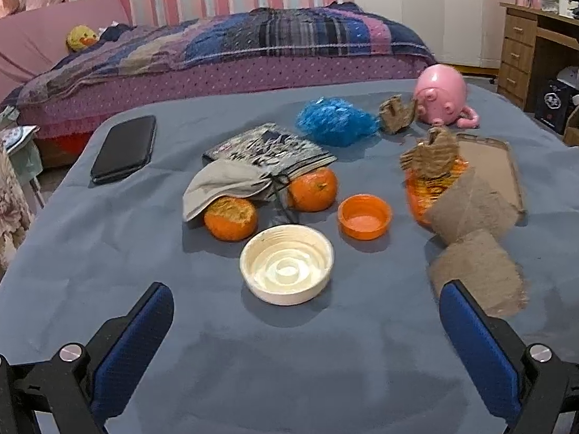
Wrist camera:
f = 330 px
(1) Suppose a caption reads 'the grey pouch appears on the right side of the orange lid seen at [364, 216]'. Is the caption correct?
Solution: No
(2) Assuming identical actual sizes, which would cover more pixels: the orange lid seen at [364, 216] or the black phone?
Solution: The orange lid
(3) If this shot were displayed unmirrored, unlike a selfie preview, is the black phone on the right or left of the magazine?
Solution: Left
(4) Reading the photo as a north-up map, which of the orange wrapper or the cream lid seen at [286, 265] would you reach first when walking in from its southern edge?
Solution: The cream lid
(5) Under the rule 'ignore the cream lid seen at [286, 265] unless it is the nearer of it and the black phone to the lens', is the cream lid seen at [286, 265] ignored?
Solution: No
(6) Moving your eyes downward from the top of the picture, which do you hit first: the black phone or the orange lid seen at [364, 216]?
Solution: The black phone
